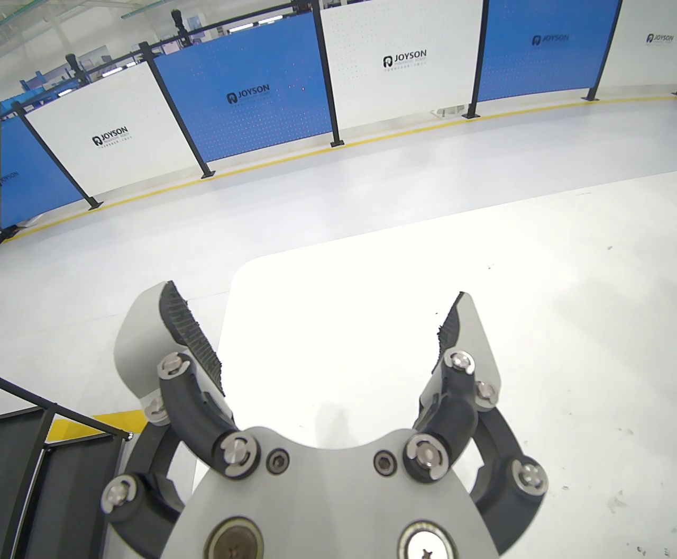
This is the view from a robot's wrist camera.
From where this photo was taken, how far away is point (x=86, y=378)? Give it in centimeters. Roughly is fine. 116 cm
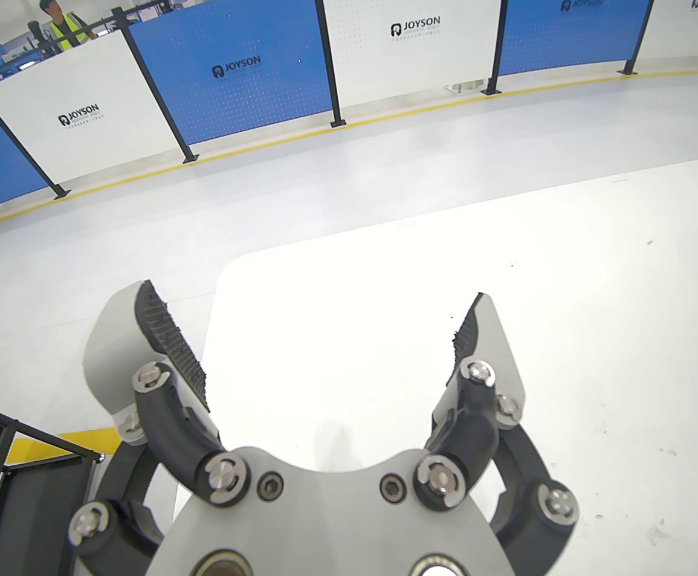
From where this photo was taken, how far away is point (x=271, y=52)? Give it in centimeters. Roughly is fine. 221 cm
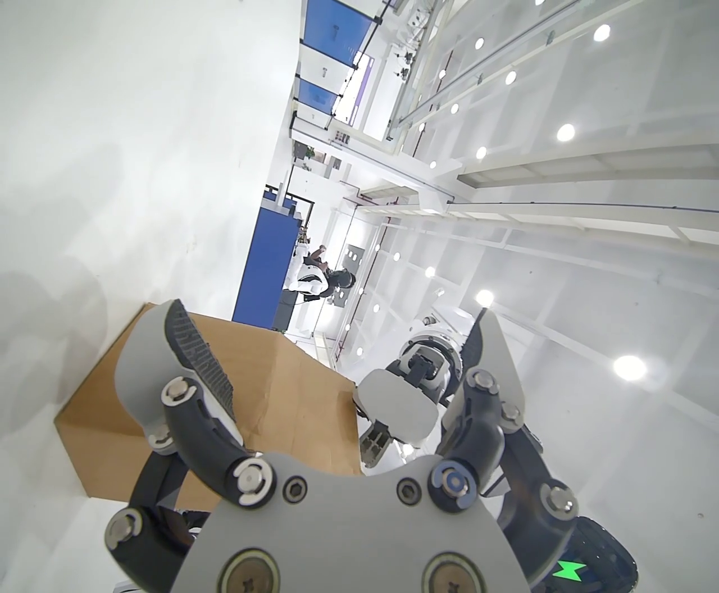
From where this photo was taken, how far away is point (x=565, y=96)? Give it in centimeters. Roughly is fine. 481 cm
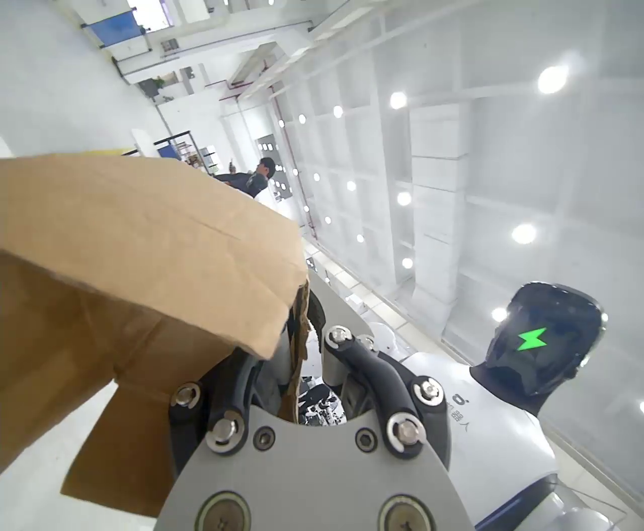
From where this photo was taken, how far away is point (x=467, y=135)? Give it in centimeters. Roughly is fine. 630 cm
